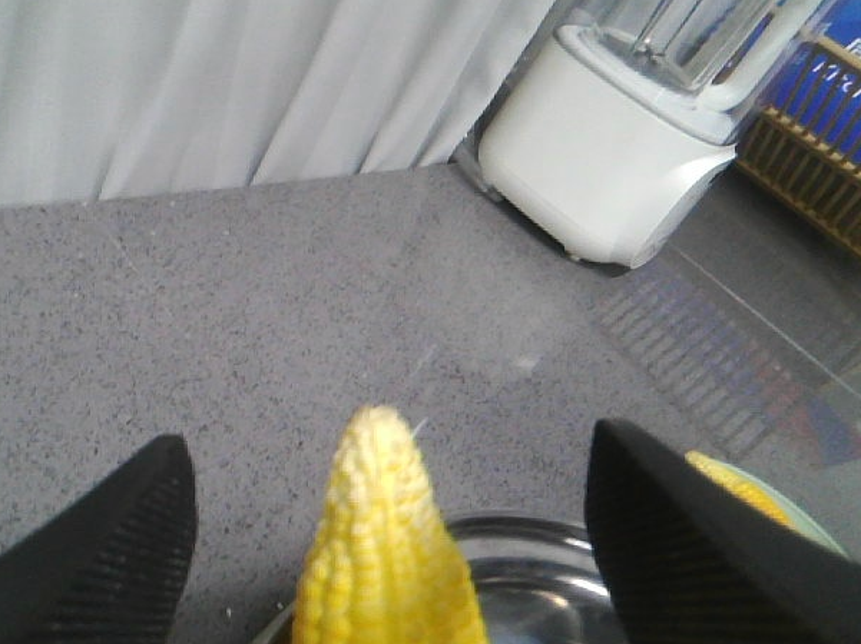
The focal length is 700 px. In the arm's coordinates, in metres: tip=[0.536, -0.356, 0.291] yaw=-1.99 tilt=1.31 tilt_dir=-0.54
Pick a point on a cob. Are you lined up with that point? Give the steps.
Cob: pixel (387, 601)
Going straight down, the gripper lands at: (323, 553)
Offset right in the picture ≈ 0.013 m
Offset up in the picture ≈ -0.007 m
Picture right, in the arm's axes = (cos(yaw), sin(yaw)) = (cos(-1.99), sin(-1.99)) = (-0.407, -0.913)
Picture up, in the arm's axes = (-sin(yaw), cos(yaw)) = (0.913, -0.407)
Move = offset right × picture right + offset up × picture up = 0.013 × (-0.407, -0.913) + (-0.007) × (0.913, -0.407) = (-0.012, -0.009) m
Target = tip + move = (0.536, -0.356) + (-0.012, -0.009) = (0.524, -0.365) m
Length of the move = √((-0.012)² + (-0.009)²) = 0.015 m
Lined up (within 0.02 m)? 0.015 < 0.02, so yes
